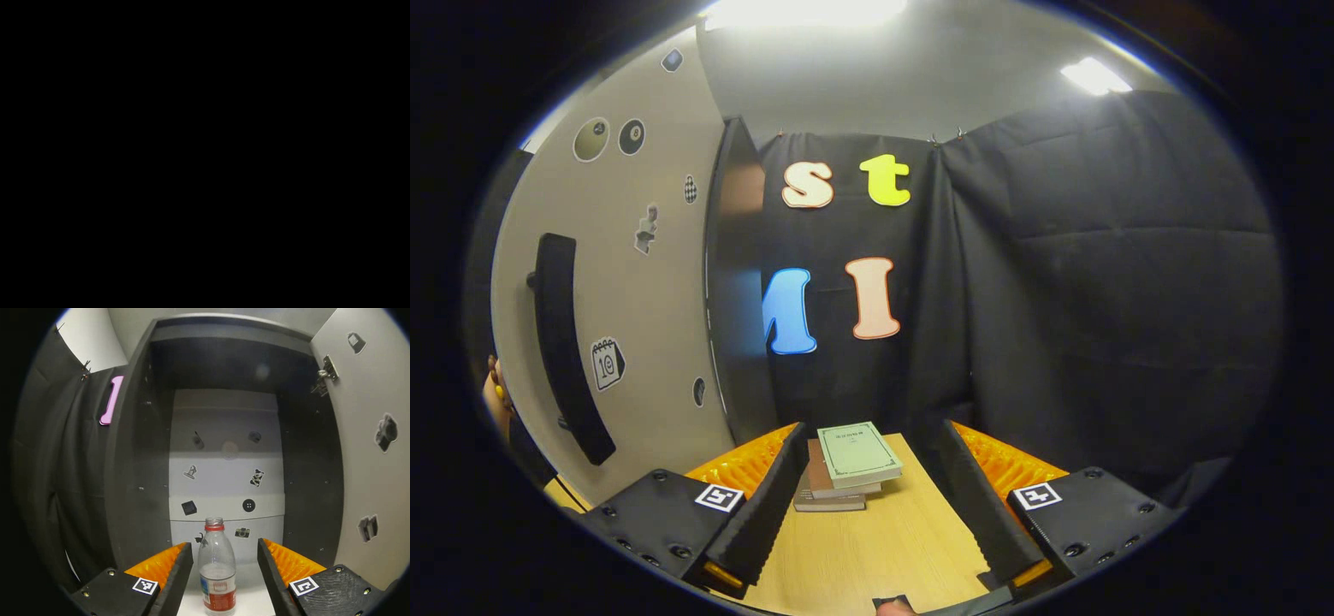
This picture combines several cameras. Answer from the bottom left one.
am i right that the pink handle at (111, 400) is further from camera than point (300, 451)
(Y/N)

Y

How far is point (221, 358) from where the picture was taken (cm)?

Estimated at 36.1 cm.

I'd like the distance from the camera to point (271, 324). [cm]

Close to 26.5 cm.

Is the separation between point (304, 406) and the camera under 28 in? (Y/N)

Y

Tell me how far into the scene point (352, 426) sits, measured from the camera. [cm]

Maybe 21.0 cm.

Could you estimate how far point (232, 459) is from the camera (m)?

It's about 0.531 m away.

